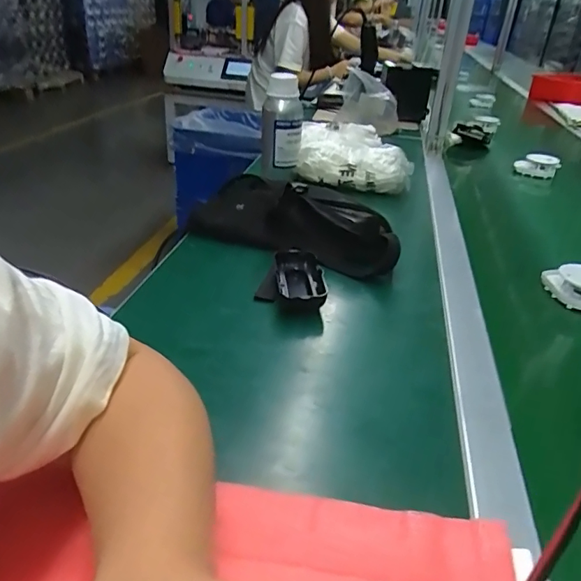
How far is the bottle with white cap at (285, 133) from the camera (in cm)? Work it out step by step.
Edge pixels: (286, 72), (276, 181)
True span ~ 20.8 cm
Span in the image = sqrt((286 - 276)**2 + (181 - 72)**2) = 109 px
Focal length ~ 490 px
Distance from the camera = focal length * true span / span in the image = 490 * 20.8 / 109 = 93.5 cm
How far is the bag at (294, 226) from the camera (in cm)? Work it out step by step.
Edge pixels: (195, 205), (397, 262)
True span ~ 30.2 cm
Span in the image = sqrt((397 - 195)**2 + (262 - 205)**2) = 210 px
Distance from the camera = focal length * true span / span in the image = 490 * 30.2 / 210 = 70.5 cm
